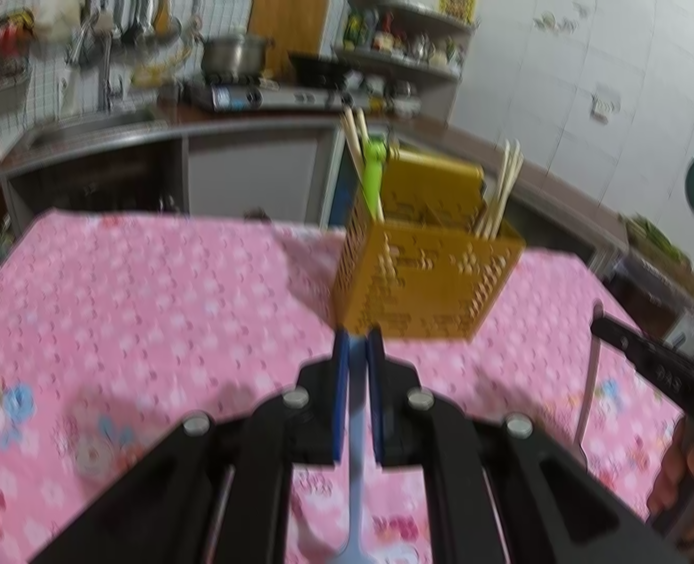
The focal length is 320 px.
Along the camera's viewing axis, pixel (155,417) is 194 millimetres out.
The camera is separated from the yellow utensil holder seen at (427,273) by 265 millimetres.
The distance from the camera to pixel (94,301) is 252 millimetres.
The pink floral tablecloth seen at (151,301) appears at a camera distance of 276 millimetres.
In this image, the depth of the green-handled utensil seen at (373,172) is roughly 256 millimetres.
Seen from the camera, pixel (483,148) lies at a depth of 1294 millimetres.
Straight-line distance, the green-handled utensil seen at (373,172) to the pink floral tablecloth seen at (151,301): 247 millimetres.
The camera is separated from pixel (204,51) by 822 millimetres.
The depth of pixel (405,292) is 276 millimetres.
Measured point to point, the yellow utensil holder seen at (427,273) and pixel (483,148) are 1321 millimetres apart.
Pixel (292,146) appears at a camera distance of 1119 millimetres.
